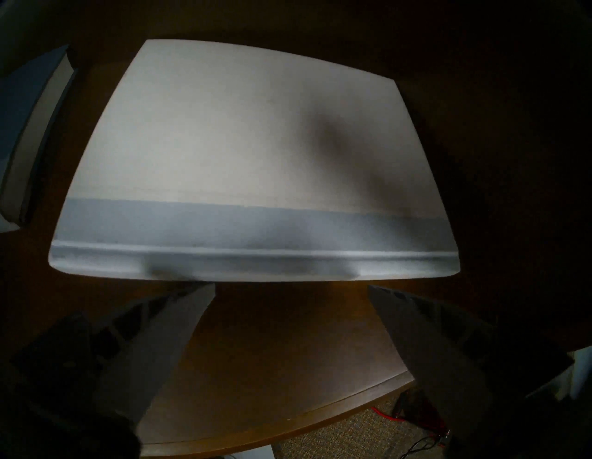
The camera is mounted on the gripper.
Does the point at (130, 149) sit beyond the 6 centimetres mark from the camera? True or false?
True

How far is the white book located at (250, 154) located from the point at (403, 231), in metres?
My estimate is 0.10 metres.

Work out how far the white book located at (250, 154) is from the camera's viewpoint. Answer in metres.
Looks like 0.13 metres.

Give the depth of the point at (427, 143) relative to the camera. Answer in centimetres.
Approximately 19 centimetres.

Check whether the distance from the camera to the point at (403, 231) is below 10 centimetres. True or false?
False

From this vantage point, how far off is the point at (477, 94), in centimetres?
That's 13 centimetres.

